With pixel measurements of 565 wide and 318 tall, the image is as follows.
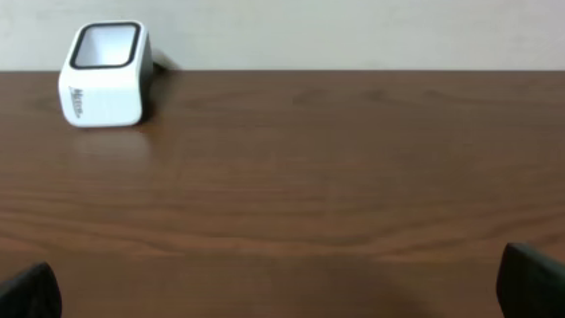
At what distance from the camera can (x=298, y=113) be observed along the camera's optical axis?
19.73 inches

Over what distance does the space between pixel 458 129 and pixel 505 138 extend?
4.6cm

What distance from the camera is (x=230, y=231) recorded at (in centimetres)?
34.6

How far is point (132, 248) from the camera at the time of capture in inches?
13.00

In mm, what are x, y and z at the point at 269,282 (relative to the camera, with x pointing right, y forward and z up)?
(-9, 305, -85)

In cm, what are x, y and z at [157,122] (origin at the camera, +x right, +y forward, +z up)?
(-14.2, 48.9, 4.1)

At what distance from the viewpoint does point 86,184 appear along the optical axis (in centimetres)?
39.6

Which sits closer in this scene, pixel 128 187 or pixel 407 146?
pixel 128 187

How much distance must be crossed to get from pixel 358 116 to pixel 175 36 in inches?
10.63

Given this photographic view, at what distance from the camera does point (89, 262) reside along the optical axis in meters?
0.32

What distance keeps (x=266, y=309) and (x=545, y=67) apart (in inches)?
20.16

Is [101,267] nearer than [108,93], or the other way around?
[101,267]

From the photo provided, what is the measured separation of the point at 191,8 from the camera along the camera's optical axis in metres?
0.55

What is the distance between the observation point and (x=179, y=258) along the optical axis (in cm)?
32.3

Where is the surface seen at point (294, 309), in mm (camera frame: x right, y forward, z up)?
(8, 288, -97)

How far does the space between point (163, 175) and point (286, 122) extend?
15.0 cm

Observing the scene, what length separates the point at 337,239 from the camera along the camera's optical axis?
1.114 ft

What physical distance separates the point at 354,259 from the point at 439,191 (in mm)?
114

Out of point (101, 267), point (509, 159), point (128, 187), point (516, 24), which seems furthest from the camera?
point (516, 24)

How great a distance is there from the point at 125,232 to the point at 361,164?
0.22m

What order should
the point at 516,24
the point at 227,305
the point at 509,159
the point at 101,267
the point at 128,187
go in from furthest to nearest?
the point at 516,24, the point at 509,159, the point at 128,187, the point at 101,267, the point at 227,305

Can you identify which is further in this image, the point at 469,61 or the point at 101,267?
the point at 469,61

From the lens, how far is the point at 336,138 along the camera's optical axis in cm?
45.7
